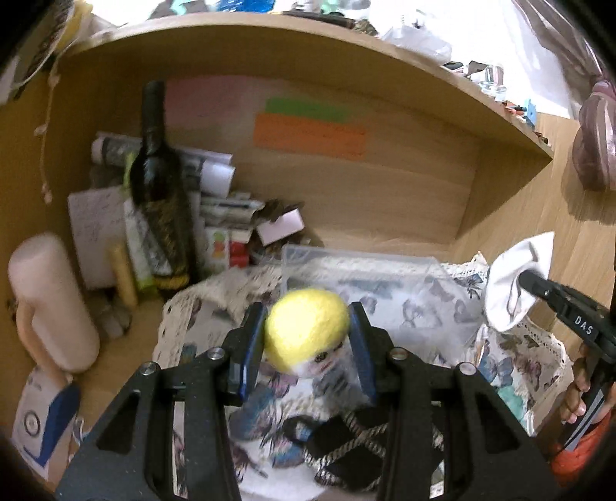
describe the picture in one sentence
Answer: A black gripper is around a yellow round object over a butterfly-print cloth in a wooden nook, with a dark bottle and rolled papers on the left and a second gripper holding a white cloth on the right.
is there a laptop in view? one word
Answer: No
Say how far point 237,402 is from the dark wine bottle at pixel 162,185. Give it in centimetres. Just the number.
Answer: 22.5
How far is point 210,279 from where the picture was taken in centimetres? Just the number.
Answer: 26.7
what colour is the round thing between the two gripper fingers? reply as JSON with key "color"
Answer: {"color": "yellow"}
